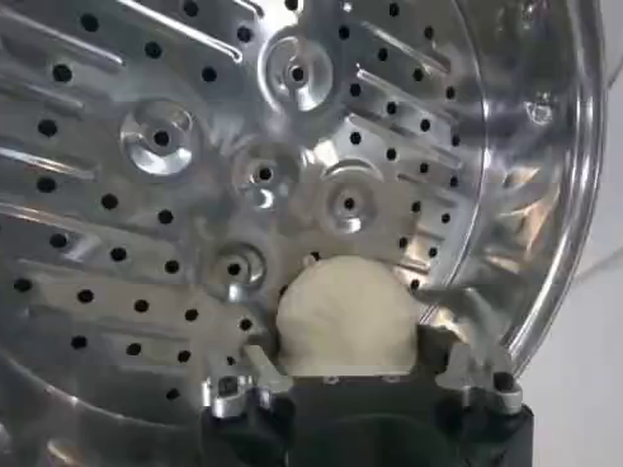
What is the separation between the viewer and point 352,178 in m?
0.235

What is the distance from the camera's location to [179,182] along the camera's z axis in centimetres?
20.6

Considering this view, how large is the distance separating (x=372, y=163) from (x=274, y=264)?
7.9cm

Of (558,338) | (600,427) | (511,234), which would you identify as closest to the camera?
(511,234)

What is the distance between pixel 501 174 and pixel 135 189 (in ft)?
0.675

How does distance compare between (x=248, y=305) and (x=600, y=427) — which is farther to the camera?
(x=600, y=427)

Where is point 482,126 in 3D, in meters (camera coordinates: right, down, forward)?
(0.106, -0.066, 0.256)

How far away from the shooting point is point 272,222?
22.7cm

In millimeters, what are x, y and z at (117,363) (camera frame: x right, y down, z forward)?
(-98, 66, 217)

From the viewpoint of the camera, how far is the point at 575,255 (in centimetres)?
20.9

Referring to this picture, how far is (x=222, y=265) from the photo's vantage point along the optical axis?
0.224 metres

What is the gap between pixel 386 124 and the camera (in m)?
0.236

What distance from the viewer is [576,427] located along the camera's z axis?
1.214ft

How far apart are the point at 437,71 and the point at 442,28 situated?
23 millimetres

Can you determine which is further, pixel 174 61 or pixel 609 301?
pixel 609 301

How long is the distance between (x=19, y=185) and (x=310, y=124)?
133 mm

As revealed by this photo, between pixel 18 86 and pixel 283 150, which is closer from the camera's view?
pixel 18 86

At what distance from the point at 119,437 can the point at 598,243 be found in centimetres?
58.3

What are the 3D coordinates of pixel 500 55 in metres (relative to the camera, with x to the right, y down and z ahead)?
(0.106, -0.100, 0.231)

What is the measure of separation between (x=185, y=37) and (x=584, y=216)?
0.694ft

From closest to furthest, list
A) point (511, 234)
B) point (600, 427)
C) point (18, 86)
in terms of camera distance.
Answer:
point (18, 86) < point (511, 234) < point (600, 427)

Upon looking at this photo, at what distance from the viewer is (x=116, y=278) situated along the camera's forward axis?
207mm

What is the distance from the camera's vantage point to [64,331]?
205 millimetres
